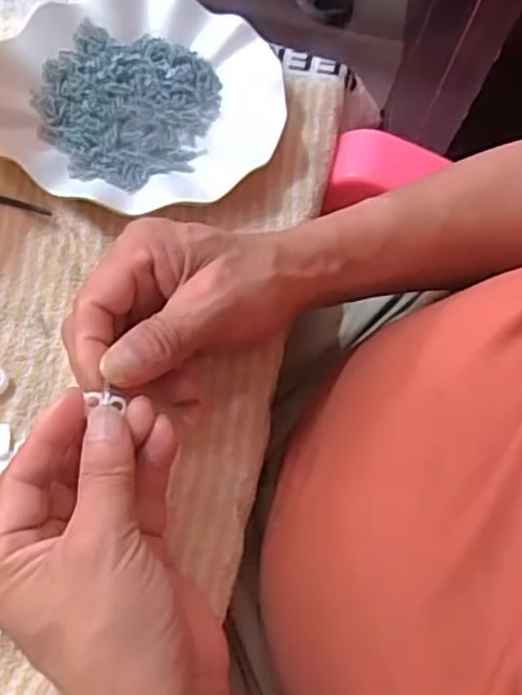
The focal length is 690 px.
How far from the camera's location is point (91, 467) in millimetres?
275

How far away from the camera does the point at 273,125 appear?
1.423 ft

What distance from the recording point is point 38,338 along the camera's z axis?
370mm

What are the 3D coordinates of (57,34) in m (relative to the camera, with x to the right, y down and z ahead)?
(-0.136, -0.208, 0.445)

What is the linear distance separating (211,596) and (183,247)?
164 mm

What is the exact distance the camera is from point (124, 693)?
0.234 meters

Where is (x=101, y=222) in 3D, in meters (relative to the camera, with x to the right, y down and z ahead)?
(-0.092, -0.072, 0.390)

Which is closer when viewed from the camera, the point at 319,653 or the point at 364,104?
the point at 319,653

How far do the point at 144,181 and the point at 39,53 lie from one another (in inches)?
4.74

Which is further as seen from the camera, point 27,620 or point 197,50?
point 197,50

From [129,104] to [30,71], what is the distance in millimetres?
68

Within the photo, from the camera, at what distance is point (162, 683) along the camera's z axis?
0.783 feet

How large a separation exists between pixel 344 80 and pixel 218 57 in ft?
0.314

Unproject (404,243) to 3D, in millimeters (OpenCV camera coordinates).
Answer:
(76, -56, 371)

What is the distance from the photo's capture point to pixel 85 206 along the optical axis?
391mm

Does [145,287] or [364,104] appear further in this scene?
[364,104]

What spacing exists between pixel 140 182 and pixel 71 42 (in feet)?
0.395

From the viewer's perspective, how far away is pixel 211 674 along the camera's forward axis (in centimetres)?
26.5

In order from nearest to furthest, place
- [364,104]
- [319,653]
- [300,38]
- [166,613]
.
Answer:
[166,613]
[319,653]
[364,104]
[300,38]

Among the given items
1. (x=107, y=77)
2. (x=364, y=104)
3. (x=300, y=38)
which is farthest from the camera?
(x=300, y=38)

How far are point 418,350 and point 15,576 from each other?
0.665 ft

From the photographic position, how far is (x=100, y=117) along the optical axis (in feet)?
1.395

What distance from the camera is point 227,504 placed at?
13.57 inches
